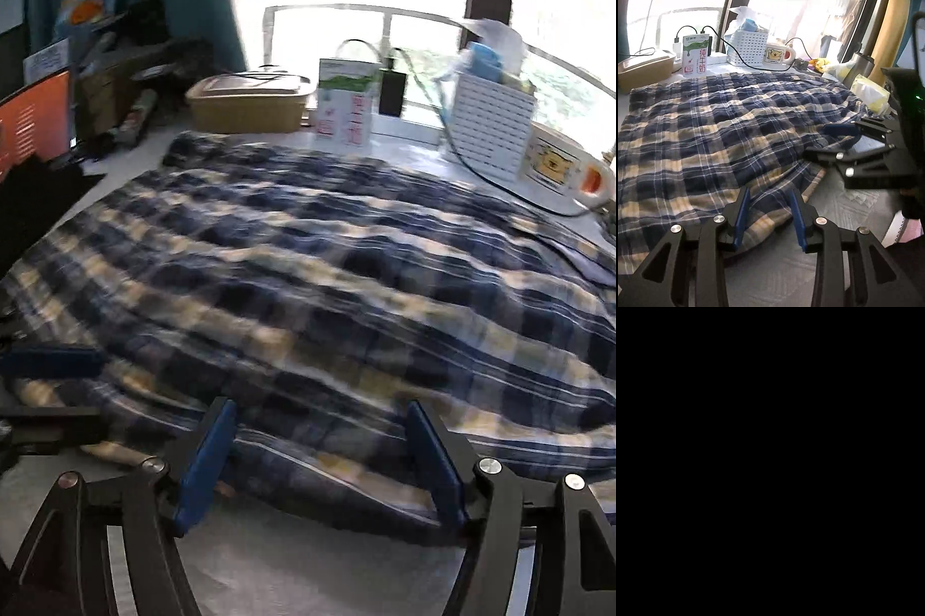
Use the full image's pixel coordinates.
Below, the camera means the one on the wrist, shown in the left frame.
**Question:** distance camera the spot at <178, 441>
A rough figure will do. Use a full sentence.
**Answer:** The camera sees the spot at <178, 441> at a depth of 8 centimetres.

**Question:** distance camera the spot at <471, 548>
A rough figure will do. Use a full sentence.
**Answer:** The camera sees the spot at <471, 548> at a depth of 5 centimetres.

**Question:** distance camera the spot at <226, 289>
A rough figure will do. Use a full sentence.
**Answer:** The camera sees the spot at <226, 289> at a depth of 15 centimetres.

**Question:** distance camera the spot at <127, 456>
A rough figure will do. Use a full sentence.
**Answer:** The camera sees the spot at <127, 456> at a depth of 10 centimetres.

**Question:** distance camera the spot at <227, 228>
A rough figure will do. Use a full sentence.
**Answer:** The camera sees the spot at <227, 228> at a depth of 19 centimetres.

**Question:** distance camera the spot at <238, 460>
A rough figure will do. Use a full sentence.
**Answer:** The camera sees the spot at <238, 460> at a depth of 10 centimetres.

